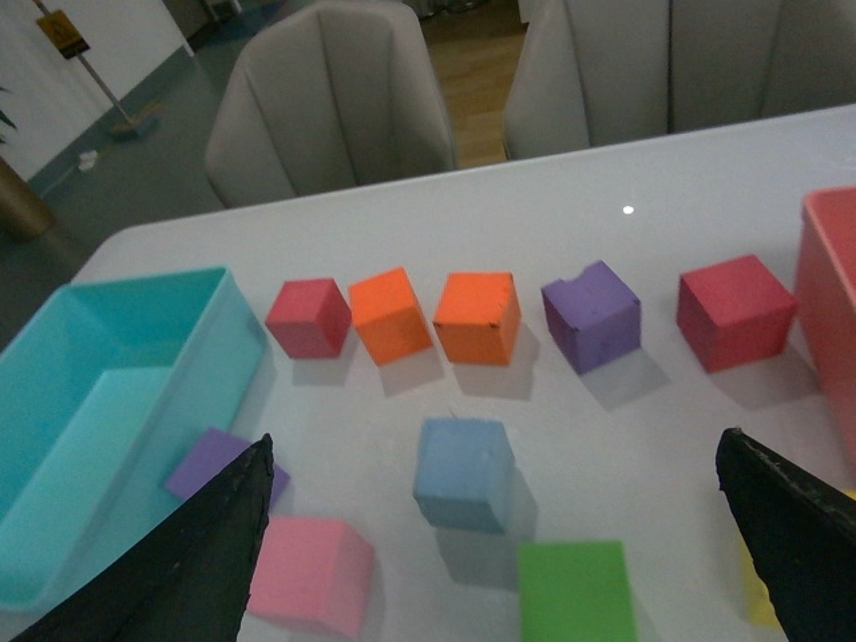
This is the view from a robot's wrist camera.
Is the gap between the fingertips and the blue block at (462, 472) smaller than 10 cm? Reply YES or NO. NO
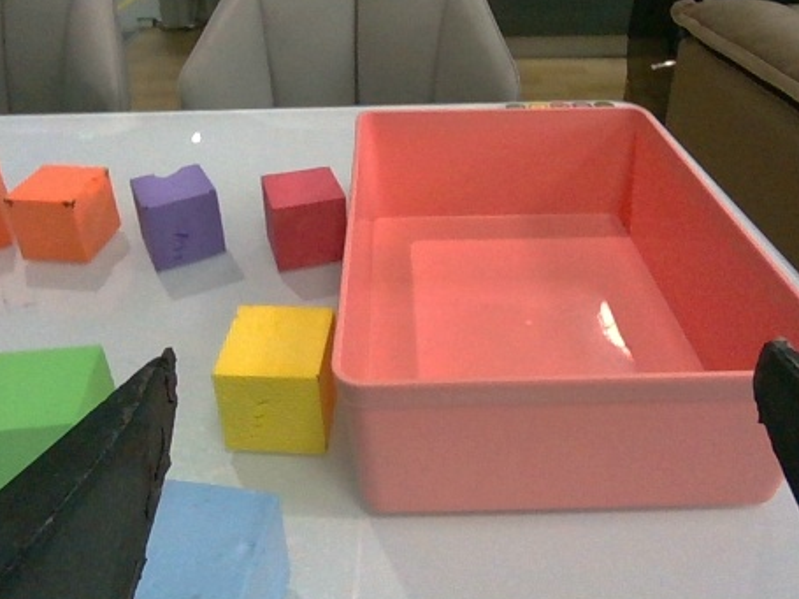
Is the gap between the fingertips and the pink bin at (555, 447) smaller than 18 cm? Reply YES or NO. NO
